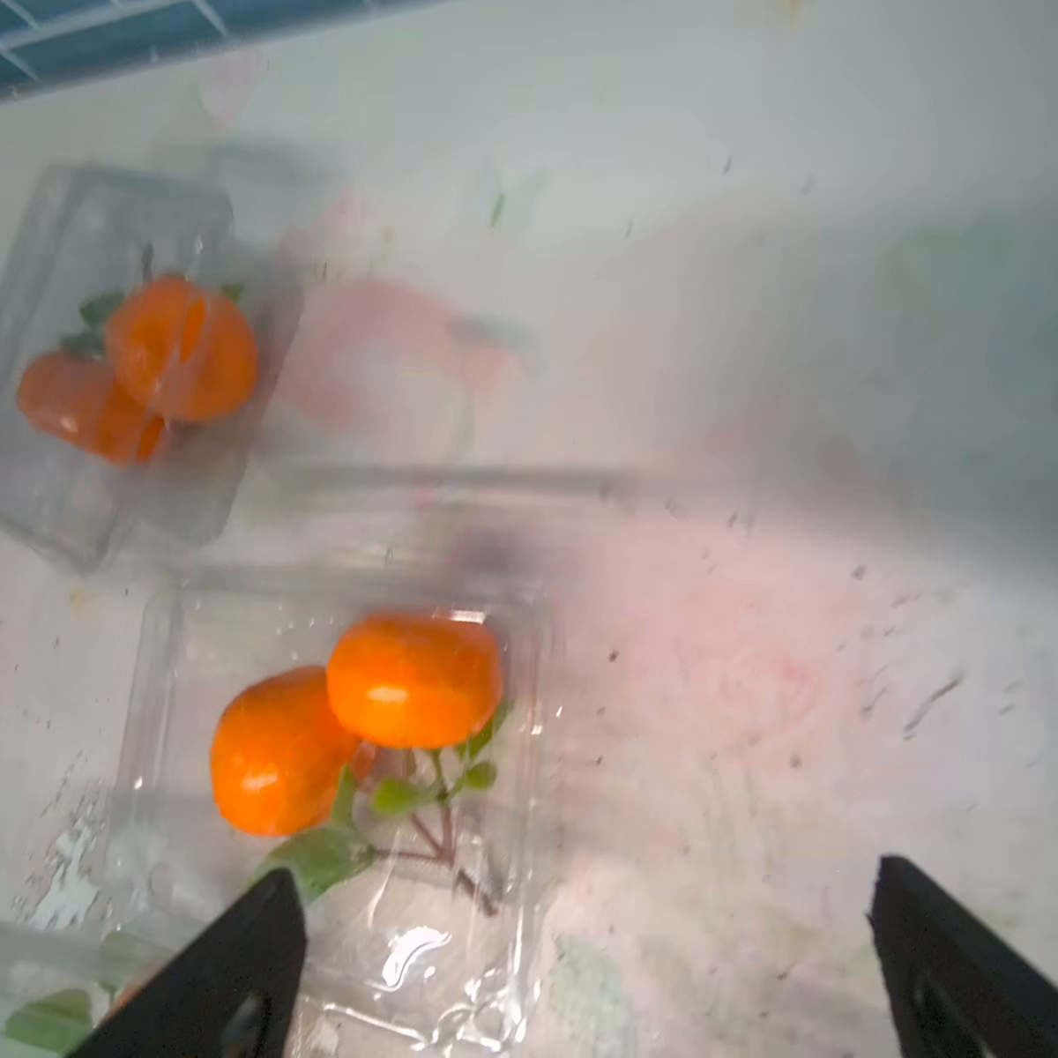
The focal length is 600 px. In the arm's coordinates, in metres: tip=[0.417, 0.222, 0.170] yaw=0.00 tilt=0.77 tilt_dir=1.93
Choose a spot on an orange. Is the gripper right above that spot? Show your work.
Orange: at (414, 670)
Where the gripper would land: (696, 782)
Gap right in the picture ≈ -0.090 m
Gap up in the picture ≈ 0.037 m
Picture right, in the arm's axes = (cos(yaw), sin(yaw)) = (cos(0.00), sin(0.00)) = (1.000, 0.000)
Picture up, in the arm's axes = (-sin(yaw), cos(yaw)) = (0.000, 1.000)
Move = gap right * picture right + gap up * picture up = -0.090 * (1.000, 0.000) + 0.037 * (0.000, 1.000) = (-0.090, 0.037) m
Goal = tip + move = (0.417, 0.222) + (-0.090, 0.037) = (0.327, 0.259) m
Length of the move = sqrt((-0.090)^2 + 0.037^2) = 0.097 m
Lined up (within 0.02 m)? 0.097 >= 0.02, so no
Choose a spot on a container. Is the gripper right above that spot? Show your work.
Container: at (420, 957)
Where the gripper would land: (696, 782)
Gap right in the picture ≈ -0.120 m
Gap up in the picture ≈ -0.071 m
Picture right, in the arm's axes = (cos(yaw), sin(yaw)) = (cos(0.00), sin(0.00)) = (1.000, 0.000)
Picture up, in the arm's axes = (-sin(yaw), cos(yaw)) = (0.000, 1.000)
Move = gap right * picture right + gap up * picture up = -0.120 * (1.000, 0.000) + (-0.071) * (0.000, 1.000) = (-0.120, -0.071) m
Goal = tip + move = (0.417, 0.222) + (-0.120, -0.071) = (0.297, 0.151) m
Length of the move = sqrt((-0.120)^2 + (-0.071)^2) = 0.139 m
Lined up (within 0.02 m)? 0.139 >= 0.02, so no
